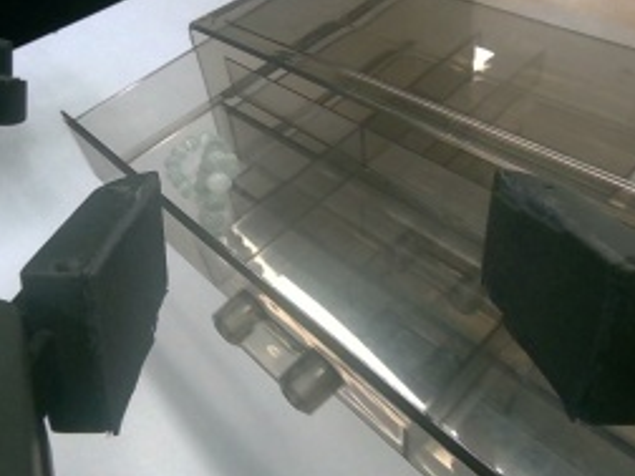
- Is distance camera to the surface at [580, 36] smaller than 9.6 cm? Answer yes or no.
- No
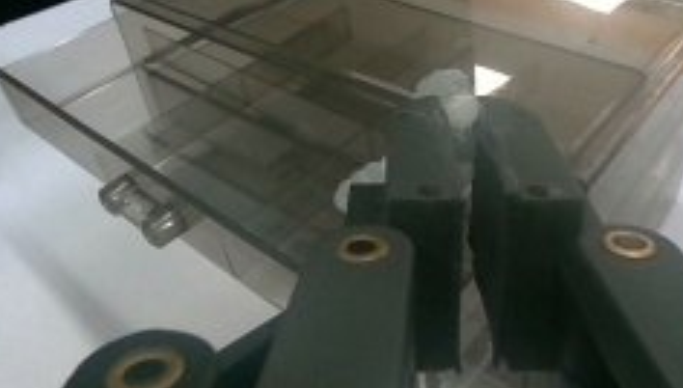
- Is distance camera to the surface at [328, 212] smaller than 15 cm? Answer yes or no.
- No
